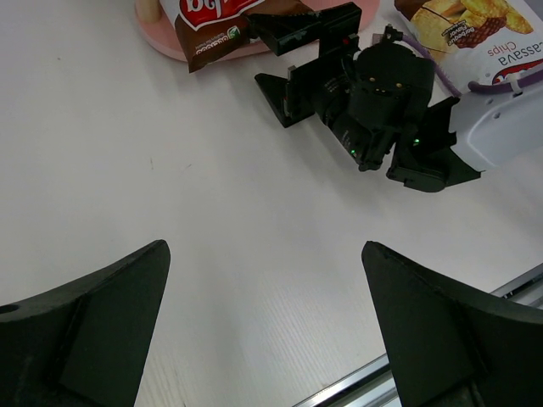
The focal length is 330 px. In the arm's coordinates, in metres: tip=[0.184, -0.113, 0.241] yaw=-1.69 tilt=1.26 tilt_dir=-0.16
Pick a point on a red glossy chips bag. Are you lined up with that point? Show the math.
Red glossy chips bag: at (212, 27)
Spot straight below the gripper: (241, 304)
Offset right in the image ≈ -0.053 m
Offset up in the image ≈ 0.307 m
Image right, in the arm's axes = (cos(yaw), sin(yaw)) = (cos(-1.69), sin(-1.69)) = (-0.119, -0.993)
Image up, in the arm's axes = (-sin(yaw), cos(yaw)) = (0.993, -0.119)
Move = offset right · image right + offset up · image up = -0.053 · (-0.119, -0.993) + 0.307 · (0.993, -0.119) = (0.311, 0.016) m
Goal = tip + move = (0.184, -0.113) + (0.311, 0.016) = (0.495, -0.097) m
Length of the move = √(0.311² + 0.016²) = 0.311 m
Lined up (within 0.02 m)? 0.311 ≥ 0.02, so no
